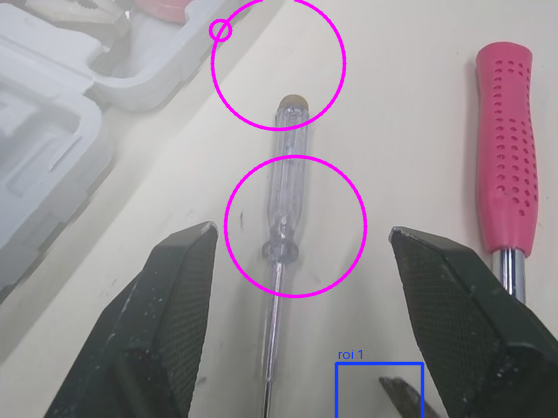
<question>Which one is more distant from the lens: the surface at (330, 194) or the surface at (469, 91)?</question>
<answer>surface at (469, 91)</answer>
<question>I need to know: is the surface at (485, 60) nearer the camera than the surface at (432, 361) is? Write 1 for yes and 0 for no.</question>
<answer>0</answer>
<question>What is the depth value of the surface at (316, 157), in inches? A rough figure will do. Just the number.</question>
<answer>6</answer>
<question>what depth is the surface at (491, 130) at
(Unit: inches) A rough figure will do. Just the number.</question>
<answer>5</answer>
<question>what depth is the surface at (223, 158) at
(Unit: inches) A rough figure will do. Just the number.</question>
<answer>6</answer>
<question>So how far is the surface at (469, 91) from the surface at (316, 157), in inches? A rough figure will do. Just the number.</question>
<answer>3</answer>
